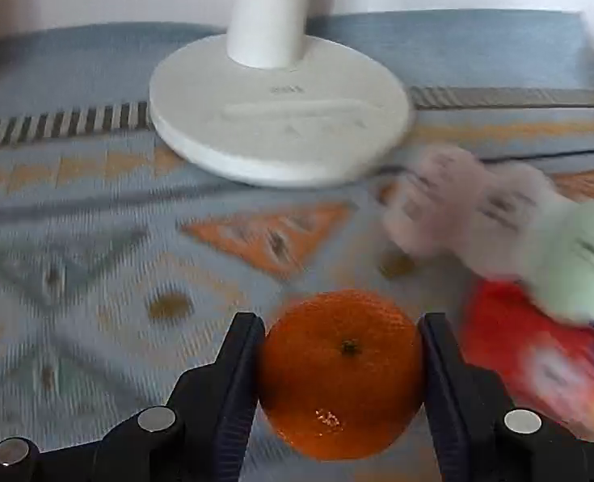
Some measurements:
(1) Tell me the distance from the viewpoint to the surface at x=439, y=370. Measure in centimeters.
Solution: 9.6
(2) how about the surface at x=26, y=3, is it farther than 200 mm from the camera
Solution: yes
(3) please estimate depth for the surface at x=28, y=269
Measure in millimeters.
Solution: 194
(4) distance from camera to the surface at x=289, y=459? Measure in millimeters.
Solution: 155
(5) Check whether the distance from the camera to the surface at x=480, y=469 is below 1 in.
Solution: no
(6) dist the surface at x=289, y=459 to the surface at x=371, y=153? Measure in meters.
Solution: 0.159
